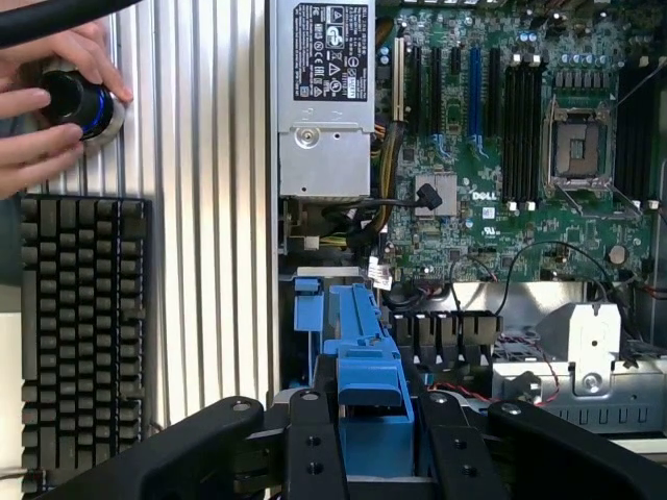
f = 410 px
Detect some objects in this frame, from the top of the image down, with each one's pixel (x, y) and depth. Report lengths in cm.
1. silver power supply: [325, 70], 27.9 cm
2. green motherboard: [517, 115], 43.3 cm
3. black keyboard: [84, 259], 41.5 cm

